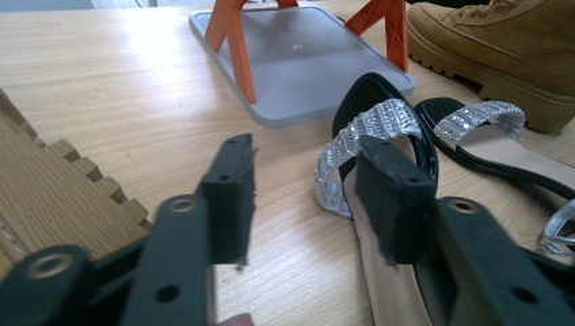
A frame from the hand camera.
(1) Tell me the distance between the camera and the boot located at (501, 46).
Solution: 369mm
(2) I'd like to know the distance between the surface at (391, 107) and the surface at (309, 162).
Solution: 106mm
(3) At what distance from the camera does the surface at (574, 94) appear?
Solution: 352mm
(4) In this photo, does the surface at (309, 162) lie less than 200mm from the point the shot was taken from? (yes/no)
Solution: no
